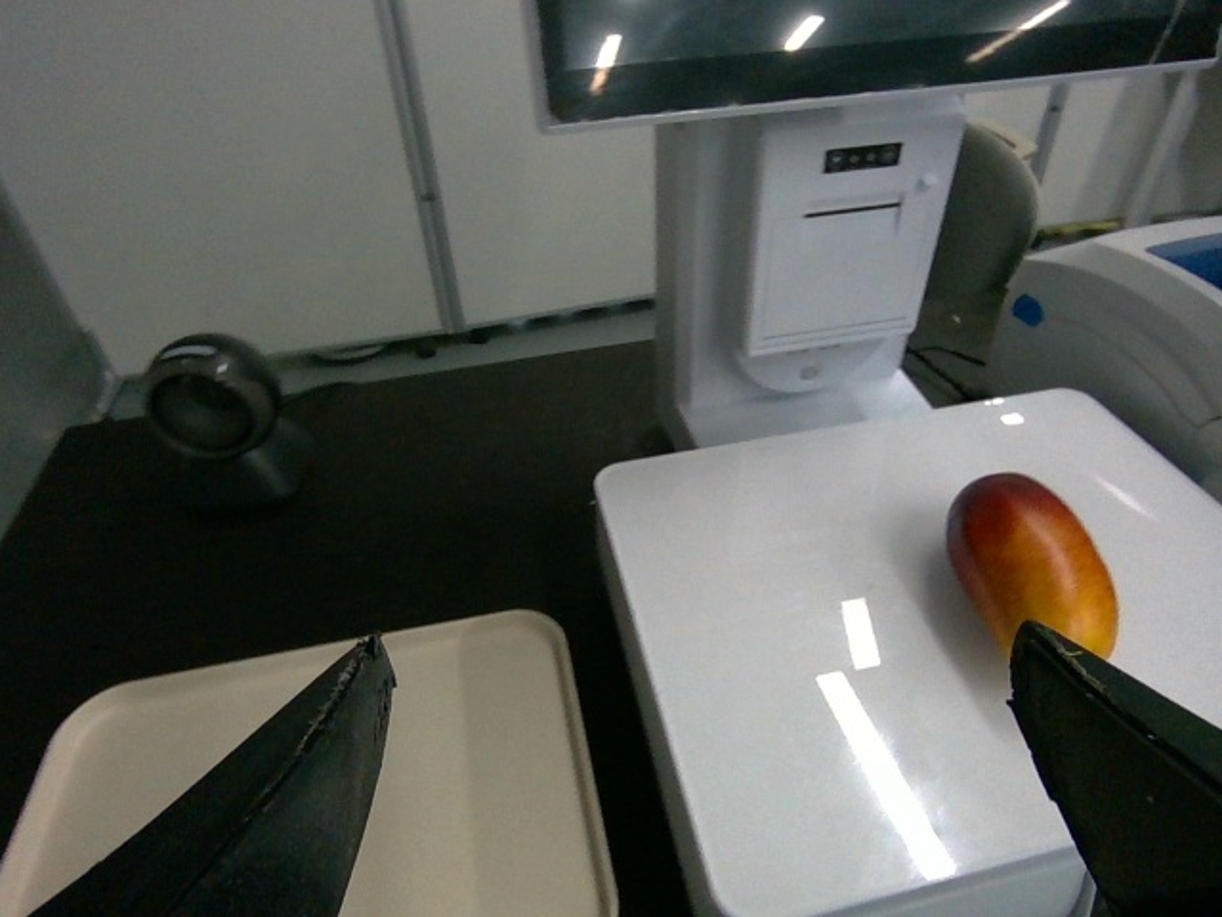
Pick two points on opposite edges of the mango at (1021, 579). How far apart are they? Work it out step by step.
True size ≈ 6.1 cm
Edges: (974, 607), (1092, 540)
Size in the image = √((1092 − 974)² + (607 − 540)²) = 136 px
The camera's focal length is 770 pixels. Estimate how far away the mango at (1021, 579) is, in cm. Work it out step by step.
Distance from the camera = focal length × true size / size in the image = 770 × 6.1 / 136 = 34.5 cm
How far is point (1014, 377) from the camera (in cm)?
62.6
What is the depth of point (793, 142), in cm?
42.6
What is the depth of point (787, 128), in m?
0.421
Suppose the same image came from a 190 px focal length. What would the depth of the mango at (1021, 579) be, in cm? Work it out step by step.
Distance from the camera = focal length × true size / size in the image = 190 × 6.1 / 136 = 8.5 cm
